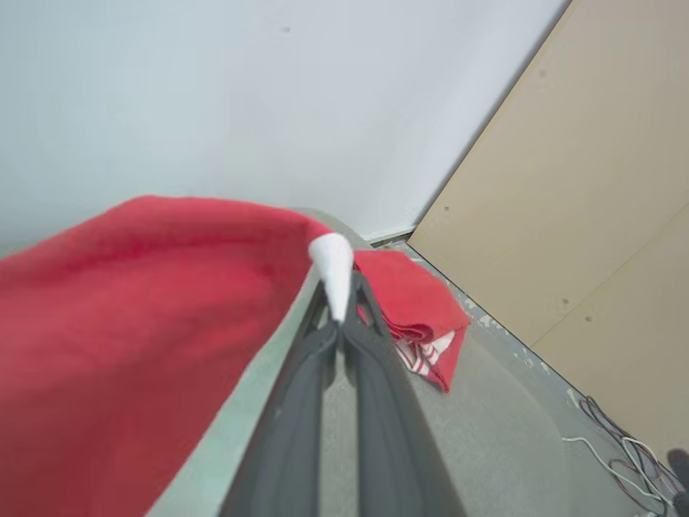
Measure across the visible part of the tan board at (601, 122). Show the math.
True span ~ 57.7 cm
Edge pixels: (536, 57), (684, 204)
Apparent span = sqrt((684 - 536)**2 + (204 - 57)**2) = 209 px
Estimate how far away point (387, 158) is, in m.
0.884
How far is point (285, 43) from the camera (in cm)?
47.7
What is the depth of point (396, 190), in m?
1.039
